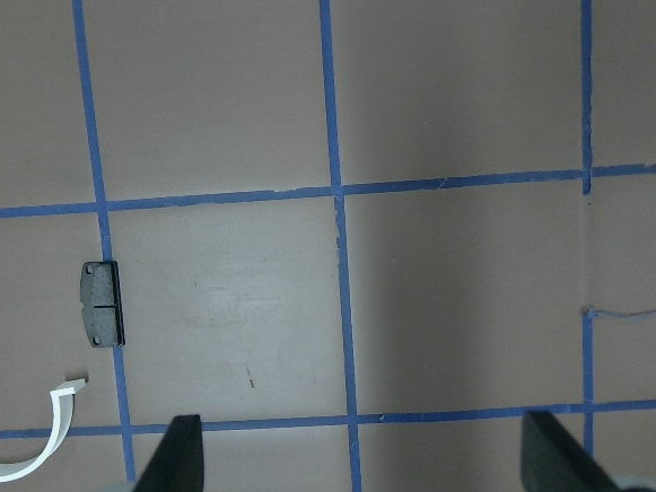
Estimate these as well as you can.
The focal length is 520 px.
Operator: Say whether the arm needs to shift left or right to align with the black block.
Options: right | left
Robot: left
Operator: Along the approach vector, what's the offset from the TCP to the black block?
Options: 3 inches | 7 inches | 31 inches | 15 inches
Robot: 15 inches
